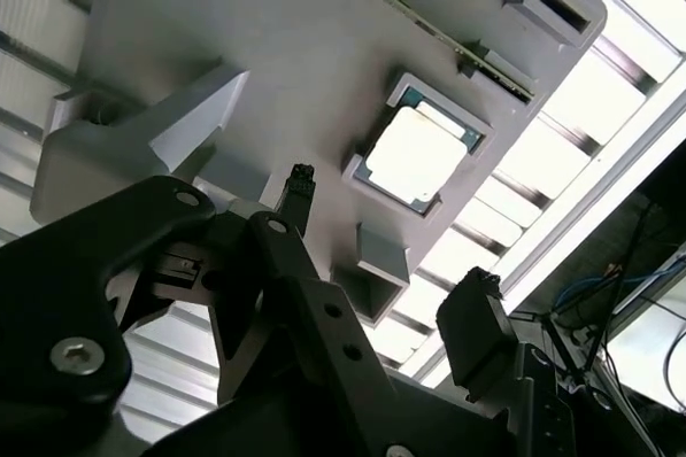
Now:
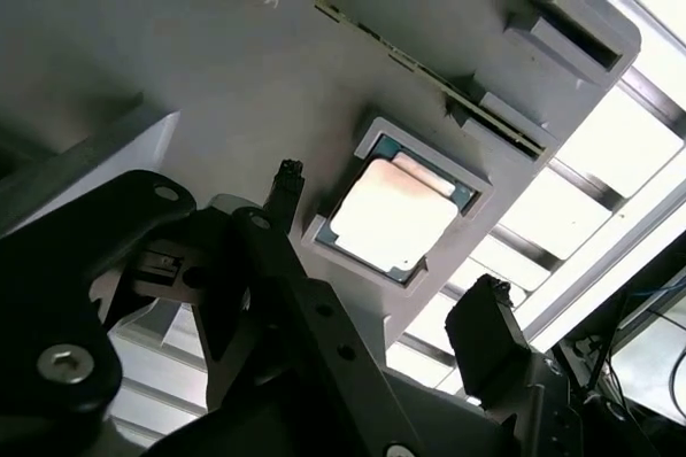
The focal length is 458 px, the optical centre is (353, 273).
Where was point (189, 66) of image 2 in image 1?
[259, 34]
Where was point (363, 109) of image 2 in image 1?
[393, 67]
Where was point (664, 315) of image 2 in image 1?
[657, 302]
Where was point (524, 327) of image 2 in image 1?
[521, 261]
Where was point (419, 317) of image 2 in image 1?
[434, 249]
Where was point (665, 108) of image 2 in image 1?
[631, 71]
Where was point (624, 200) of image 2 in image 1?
[601, 147]
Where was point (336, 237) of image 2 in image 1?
[370, 173]
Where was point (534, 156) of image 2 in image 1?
[527, 101]
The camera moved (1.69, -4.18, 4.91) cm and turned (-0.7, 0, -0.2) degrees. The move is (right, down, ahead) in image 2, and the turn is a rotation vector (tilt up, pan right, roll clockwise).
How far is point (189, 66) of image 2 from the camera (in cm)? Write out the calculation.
Match in image 1: (259, 34)
Lens distortion: small
Corrected for the turn = (259, 34) rotated by (0.7, 0, 0.2) degrees = (259, 27)
Disparity in x = 259 − 189 = 70 px
Pixels from centre = 259 − 353 = -94 px
Depth = (focal length × move right − pixels from centre × move ahead) / disparity = (458 × 1.69 − (-94) × 4.91) / 70 = (774.02 − (-461.54)) / 70 = 1235.56 / 70 = 17.7 cm
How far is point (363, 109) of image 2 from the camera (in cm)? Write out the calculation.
Match in image 1: (393, 67)
Lens distortion: small
Corrected for the turn = (393, 67) rotated by (0.7, 0, 0.2) degrees = (394, 60)
Disparity in y = 60 − 109 = -49 px
Pixels from centre = 60 − 273 = -213 px
Depth = (focal length × move down − pixels from centre × move ahead) / disparity = (458 × (-4.18) − (-213) × 4.91) / (-49) = (-1914.44 − (-1045.83)) / (-49) = -868.61 / (-49) = 17.7 cm
